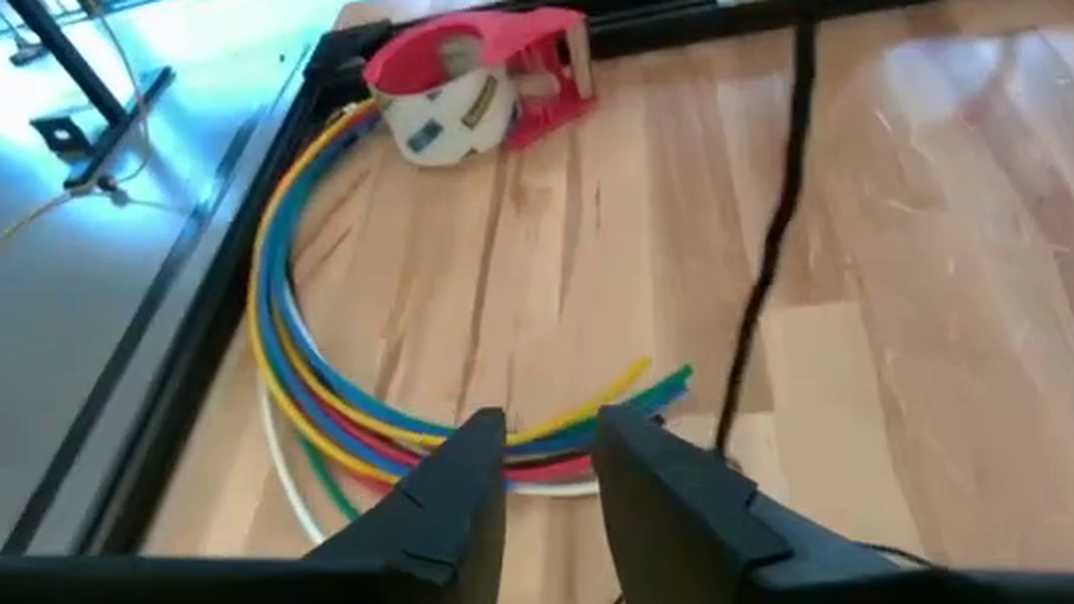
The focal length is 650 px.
Input: the depth at the red tape dispenser in mm?
Output: 370 millimeters
Input: the red tape dispenser how wide
[mm]
Output: 84 millimeters
Input: Please, the length of the red tape dispenser in mm?
Output: 126 millimeters
